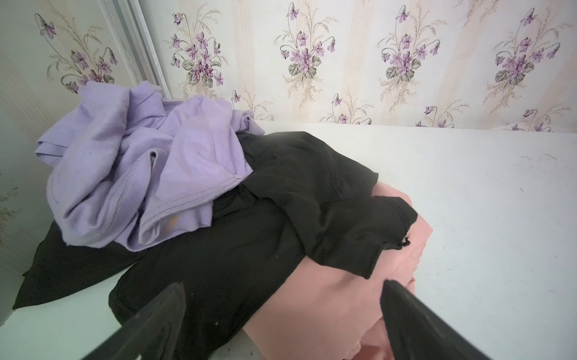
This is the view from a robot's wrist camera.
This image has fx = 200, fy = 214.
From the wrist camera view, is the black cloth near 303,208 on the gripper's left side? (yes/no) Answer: no
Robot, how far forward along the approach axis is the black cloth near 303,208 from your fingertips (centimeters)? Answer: about 9.2 cm
